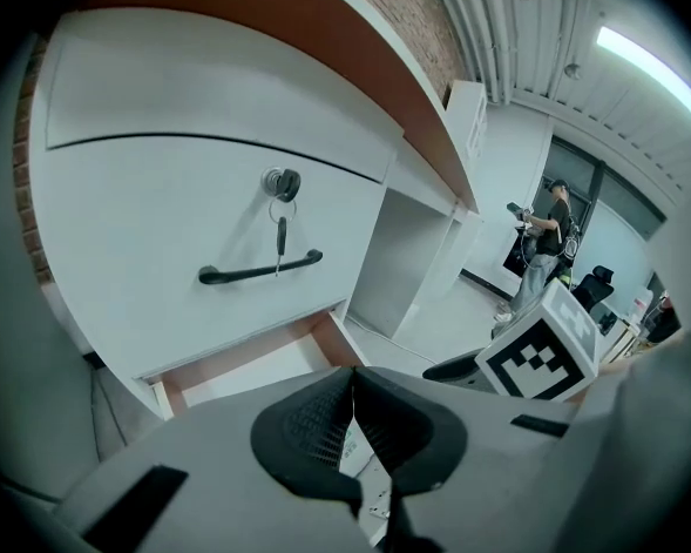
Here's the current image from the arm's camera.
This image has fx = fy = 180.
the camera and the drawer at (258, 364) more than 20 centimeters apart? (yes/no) yes
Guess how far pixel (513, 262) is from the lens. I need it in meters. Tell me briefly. Pixel (513, 262) has a depth from the camera of 1.982 meters.
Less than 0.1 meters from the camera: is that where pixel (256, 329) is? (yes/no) no
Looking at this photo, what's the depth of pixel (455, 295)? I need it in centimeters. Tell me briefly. Pixel (455, 295) has a depth from the camera of 168.9 centimeters.
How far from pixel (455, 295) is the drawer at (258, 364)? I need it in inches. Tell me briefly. The estimated distance from pixel (455, 295) to the drawer at (258, 364) is 76.0 inches.
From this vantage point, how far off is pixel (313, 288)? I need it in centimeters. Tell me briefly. Pixel (313, 288) appears at a camera distance of 24.6 centimeters.
